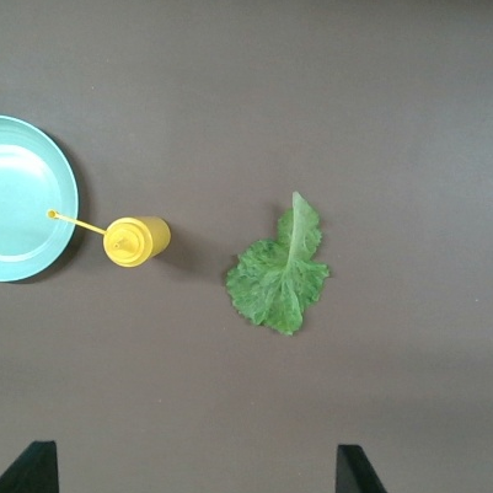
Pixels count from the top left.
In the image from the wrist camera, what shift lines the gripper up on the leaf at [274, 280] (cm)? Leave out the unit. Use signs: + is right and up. 6.6, 1.2
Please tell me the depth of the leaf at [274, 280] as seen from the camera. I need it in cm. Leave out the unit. 59.1
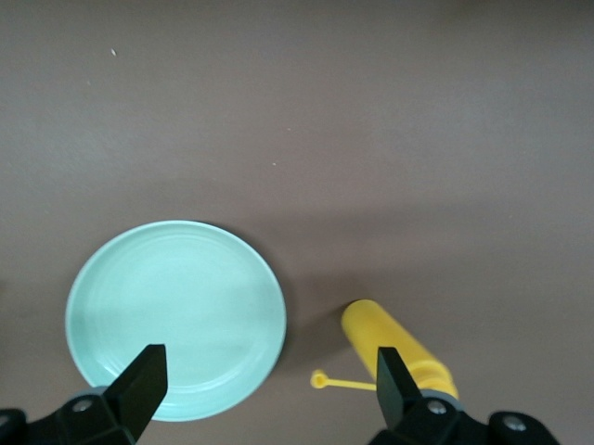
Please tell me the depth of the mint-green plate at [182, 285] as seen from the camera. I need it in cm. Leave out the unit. 35.3
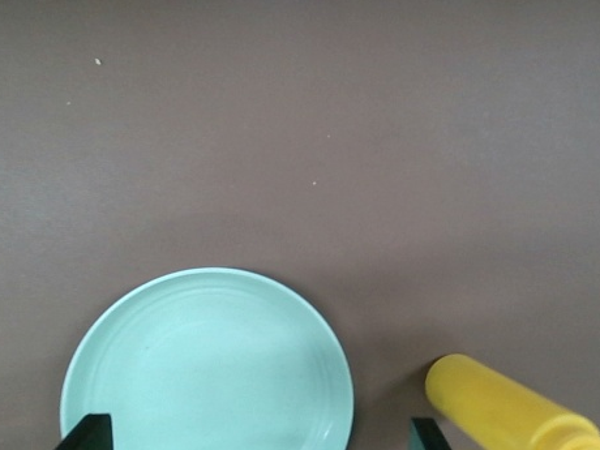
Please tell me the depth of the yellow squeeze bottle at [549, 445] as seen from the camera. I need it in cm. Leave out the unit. 25.9
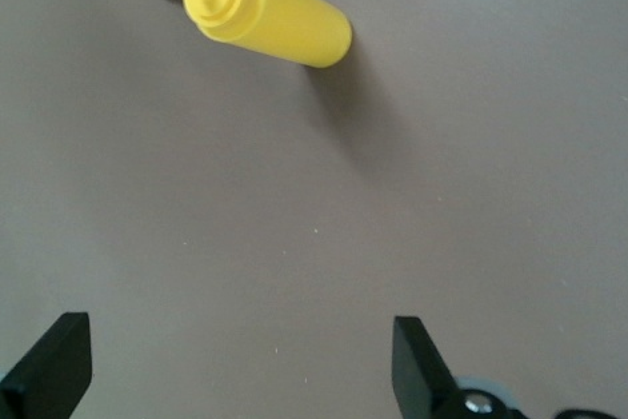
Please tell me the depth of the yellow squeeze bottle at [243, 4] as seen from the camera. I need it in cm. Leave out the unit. 26.1
